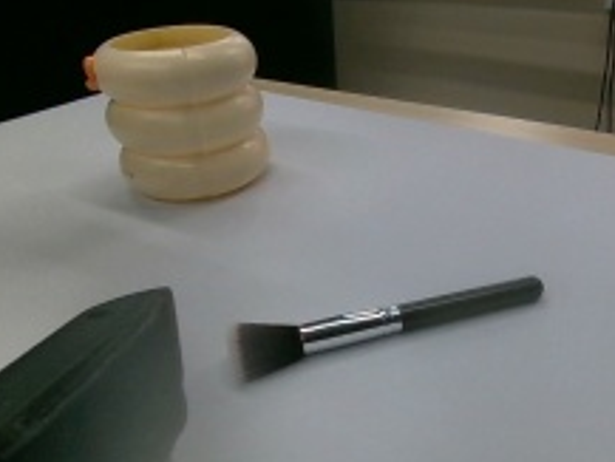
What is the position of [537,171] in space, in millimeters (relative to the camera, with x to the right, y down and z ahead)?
(162, -43, 417)

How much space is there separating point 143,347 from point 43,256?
338 mm

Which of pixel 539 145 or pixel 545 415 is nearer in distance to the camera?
pixel 545 415

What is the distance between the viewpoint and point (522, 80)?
5.029 ft

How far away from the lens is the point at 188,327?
12.19 inches

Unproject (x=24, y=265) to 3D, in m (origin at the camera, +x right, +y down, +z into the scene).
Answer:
(-0.160, 0.021, 0.389)

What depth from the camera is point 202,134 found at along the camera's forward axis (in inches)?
16.29

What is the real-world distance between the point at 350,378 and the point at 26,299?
0.191m

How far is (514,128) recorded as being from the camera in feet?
1.819

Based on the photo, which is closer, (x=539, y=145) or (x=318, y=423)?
(x=318, y=423)

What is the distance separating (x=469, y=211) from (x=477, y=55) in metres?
1.331

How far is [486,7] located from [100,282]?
1415mm

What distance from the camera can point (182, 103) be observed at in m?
0.404

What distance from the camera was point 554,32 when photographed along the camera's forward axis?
1436 millimetres

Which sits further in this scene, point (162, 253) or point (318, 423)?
point (162, 253)

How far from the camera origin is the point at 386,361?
264 mm

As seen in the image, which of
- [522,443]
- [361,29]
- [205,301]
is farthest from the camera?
[361,29]

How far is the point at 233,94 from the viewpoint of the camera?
421mm

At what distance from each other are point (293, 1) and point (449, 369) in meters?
1.305

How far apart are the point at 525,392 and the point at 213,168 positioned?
0.265 meters

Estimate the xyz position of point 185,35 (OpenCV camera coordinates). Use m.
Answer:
(-0.083, -0.137, 0.466)

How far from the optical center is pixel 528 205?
1.225 ft

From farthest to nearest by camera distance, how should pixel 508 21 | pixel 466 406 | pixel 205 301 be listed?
1. pixel 508 21
2. pixel 205 301
3. pixel 466 406
